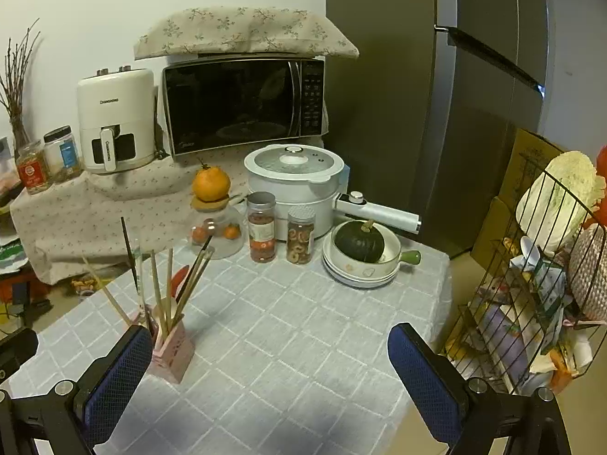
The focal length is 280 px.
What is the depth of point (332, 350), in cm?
44.8
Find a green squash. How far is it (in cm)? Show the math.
Pixel: (360, 240)
Edges: (334, 241), (384, 241)
Size in pixels = 384 - 334 = 50 px
Actual size ~ 10.0 cm
Distance from the camera = focal length * actual size / size in pixels = 280 * 10.0 / 50 = 56.0 cm
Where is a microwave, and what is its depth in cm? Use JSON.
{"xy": [235, 99], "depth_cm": 66.7}
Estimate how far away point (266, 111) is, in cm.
71.7
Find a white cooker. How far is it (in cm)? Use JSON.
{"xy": [301, 174], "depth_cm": 57.6}
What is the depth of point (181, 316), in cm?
38.7
